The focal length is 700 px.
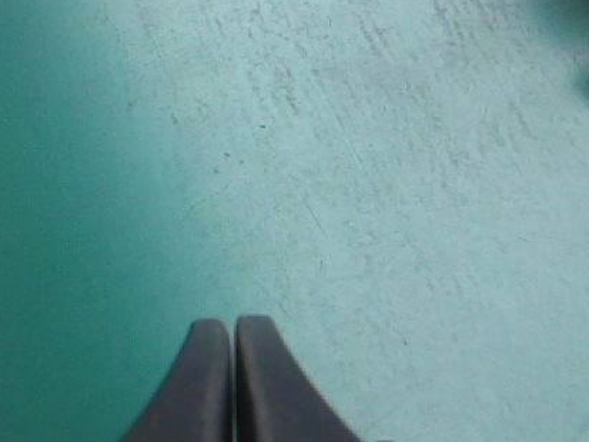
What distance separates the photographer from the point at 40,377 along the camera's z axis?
1.299ft

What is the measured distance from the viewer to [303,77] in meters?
0.465

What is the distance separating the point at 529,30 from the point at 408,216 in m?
0.153

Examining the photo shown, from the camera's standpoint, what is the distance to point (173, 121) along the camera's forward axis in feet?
1.501

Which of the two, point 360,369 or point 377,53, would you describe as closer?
point 360,369

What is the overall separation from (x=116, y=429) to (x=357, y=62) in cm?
27.2

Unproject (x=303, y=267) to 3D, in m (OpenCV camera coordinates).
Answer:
(0.005, 0.027, 0.415)

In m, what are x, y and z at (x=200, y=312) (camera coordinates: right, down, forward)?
(-0.054, 0.053, 0.407)

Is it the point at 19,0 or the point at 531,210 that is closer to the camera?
the point at 531,210

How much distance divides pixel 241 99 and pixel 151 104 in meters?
0.061

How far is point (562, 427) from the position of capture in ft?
1.236

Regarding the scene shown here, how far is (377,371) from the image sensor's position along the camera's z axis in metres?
0.391

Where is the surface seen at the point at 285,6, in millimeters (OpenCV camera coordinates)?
(-6, -151, 489)

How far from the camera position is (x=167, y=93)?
1.528ft

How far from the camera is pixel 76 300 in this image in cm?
41.3

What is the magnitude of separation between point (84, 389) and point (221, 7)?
0.274 meters

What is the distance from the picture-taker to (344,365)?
0.393 metres

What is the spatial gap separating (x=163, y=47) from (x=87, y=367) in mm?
222

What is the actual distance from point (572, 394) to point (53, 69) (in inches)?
14.85

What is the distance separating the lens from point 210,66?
0.473 metres

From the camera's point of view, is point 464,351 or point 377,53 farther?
point 377,53
